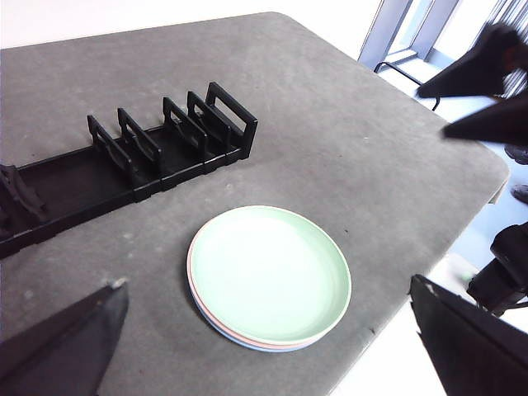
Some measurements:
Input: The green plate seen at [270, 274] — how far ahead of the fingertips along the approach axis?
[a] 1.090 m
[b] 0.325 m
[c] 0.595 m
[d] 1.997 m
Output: b
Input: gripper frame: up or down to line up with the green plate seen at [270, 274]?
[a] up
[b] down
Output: b
